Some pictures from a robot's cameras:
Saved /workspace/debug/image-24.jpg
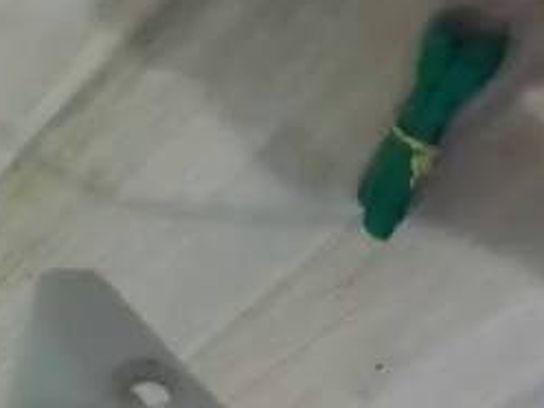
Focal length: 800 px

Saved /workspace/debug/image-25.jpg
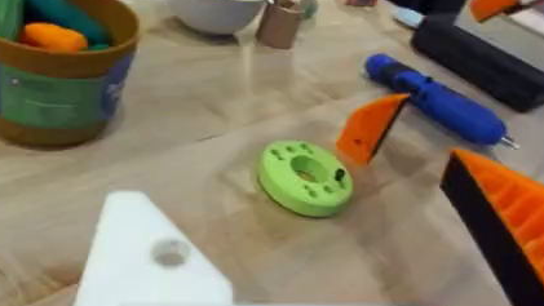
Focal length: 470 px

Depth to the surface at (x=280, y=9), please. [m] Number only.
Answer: 0.656
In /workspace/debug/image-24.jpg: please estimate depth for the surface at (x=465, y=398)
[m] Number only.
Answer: 0.421
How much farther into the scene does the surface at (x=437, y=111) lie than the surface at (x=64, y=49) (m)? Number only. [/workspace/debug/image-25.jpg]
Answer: 0.292
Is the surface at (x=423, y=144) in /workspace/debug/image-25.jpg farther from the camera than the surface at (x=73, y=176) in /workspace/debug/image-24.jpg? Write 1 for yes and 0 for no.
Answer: 1
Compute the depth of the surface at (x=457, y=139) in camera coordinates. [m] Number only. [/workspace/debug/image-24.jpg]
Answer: 0.373
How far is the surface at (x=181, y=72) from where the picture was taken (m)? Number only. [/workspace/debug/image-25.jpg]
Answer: 0.550
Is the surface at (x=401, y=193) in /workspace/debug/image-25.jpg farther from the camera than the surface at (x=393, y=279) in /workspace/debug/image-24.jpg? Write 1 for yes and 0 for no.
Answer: 1
